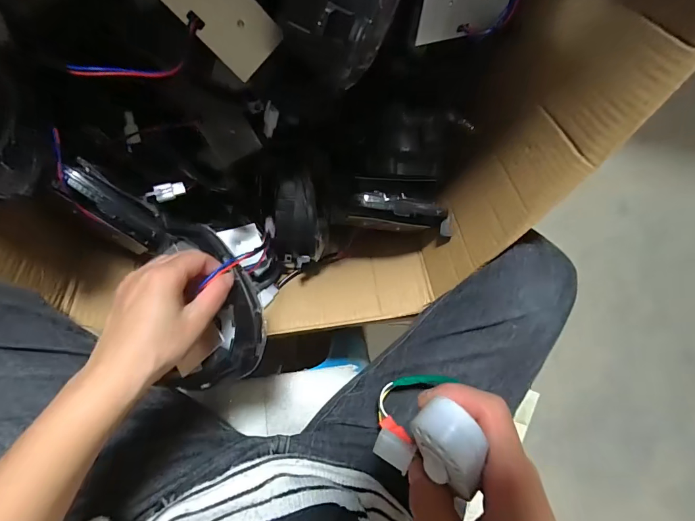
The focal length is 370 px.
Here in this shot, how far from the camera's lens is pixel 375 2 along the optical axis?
0.690 feet

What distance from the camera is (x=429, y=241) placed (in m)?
0.467

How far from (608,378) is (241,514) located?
0.934 m

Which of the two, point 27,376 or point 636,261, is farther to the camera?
point 636,261

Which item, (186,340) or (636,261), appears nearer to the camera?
(186,340)

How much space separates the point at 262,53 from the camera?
288 mm

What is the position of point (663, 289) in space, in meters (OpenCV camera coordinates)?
(0.741, 0.067, 0.872)

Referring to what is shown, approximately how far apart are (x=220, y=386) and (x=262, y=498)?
183 millimetres

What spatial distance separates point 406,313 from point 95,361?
1.021 feet

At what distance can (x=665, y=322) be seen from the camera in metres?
0.876

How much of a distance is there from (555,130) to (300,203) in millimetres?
259

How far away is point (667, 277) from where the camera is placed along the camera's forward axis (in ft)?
2.852

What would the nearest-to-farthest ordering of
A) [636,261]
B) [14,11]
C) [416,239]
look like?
[14,11] → [416,239] → [636,261]

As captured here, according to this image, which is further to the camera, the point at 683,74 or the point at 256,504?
the point at 256,504

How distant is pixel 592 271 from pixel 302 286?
0.622 meters

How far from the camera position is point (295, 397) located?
0.469m

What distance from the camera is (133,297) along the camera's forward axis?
23.3 cm

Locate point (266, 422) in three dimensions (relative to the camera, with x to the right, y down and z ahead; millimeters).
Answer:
(-99, 196, 456)

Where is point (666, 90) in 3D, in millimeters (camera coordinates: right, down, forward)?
(207, -110, 238)

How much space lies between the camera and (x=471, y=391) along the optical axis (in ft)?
0.583

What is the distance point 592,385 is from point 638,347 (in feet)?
0.477

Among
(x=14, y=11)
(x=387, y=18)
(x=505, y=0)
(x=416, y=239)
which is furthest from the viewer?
(x=416, y=239)

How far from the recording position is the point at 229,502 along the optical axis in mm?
286
